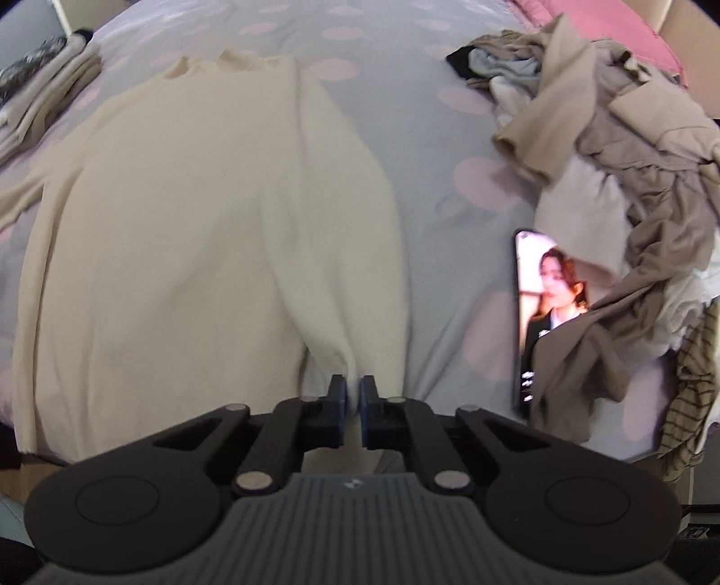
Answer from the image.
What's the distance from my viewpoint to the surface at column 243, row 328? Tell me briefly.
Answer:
The camera sees the surface at column 243, row 328 at a depth of 23cm.
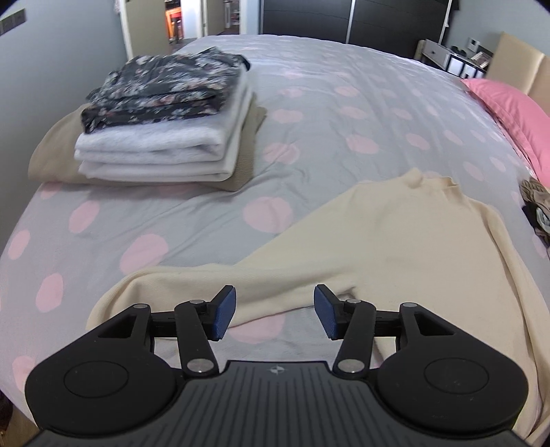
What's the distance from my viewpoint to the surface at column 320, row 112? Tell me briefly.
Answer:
The camera sees the surface at column 320, row 112 at a depth of 57cm.
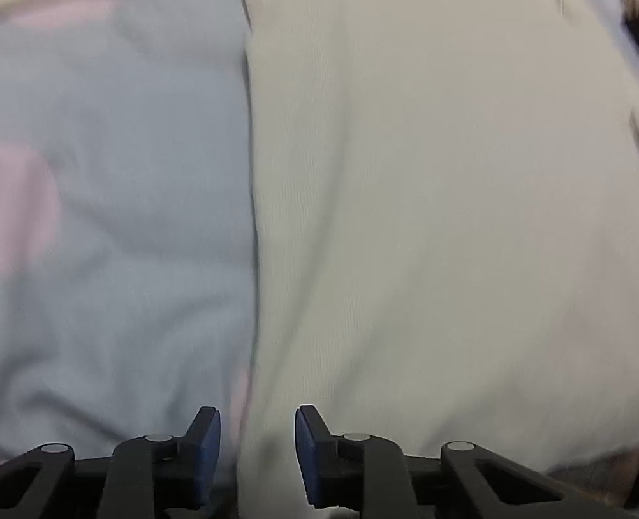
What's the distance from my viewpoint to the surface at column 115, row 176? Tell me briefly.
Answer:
The camera sees the surface at column 115, row 176 at a depth of 20cm.
